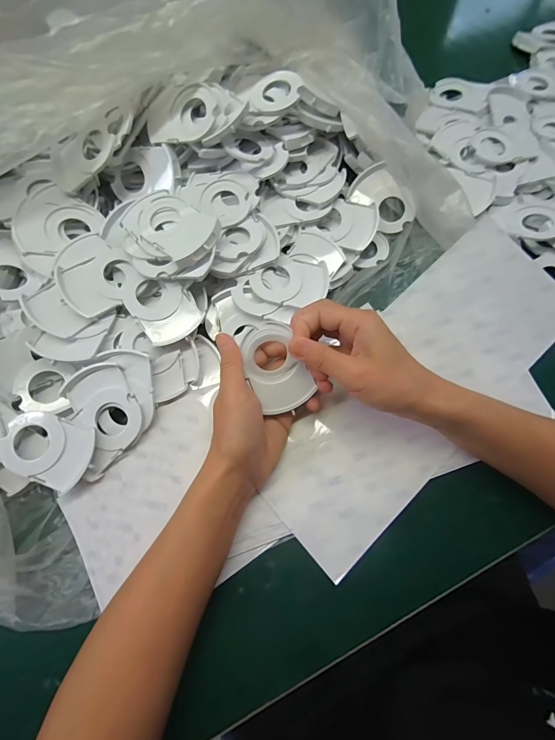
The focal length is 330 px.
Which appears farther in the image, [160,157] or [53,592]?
[160,157]

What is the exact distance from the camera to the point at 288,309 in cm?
33.1

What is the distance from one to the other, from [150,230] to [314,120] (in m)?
0.209

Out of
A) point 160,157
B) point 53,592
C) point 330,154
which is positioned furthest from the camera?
point 330,154

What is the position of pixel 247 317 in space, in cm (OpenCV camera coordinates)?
(-3.0, -5.4, 33.5)

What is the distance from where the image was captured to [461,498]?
0.292 meters

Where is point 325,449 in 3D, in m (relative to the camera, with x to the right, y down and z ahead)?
(0.044, 0.072, 0.298)

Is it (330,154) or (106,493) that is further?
(330,154)

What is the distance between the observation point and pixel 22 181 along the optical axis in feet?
1.134

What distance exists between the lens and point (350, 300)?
350mm

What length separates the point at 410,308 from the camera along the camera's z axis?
0.332m

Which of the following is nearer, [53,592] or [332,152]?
[53,592]

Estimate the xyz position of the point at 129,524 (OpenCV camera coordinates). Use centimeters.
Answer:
(-12.8, 13.4, 28.5)

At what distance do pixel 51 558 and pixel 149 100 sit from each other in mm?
440

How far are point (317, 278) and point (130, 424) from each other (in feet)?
0.749

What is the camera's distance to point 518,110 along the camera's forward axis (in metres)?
0.412

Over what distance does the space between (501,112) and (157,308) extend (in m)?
0.480

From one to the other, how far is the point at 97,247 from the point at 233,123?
17.8 cm

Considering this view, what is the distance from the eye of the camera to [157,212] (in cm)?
31.7

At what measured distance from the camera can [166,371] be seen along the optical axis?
0.312 m

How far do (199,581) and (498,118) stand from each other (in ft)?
1.936

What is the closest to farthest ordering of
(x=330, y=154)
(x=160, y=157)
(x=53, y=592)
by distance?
(x=53, y=592) → (x=160, y=157) → (x=330, y=154)

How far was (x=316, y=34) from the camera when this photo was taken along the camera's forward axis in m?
0.350
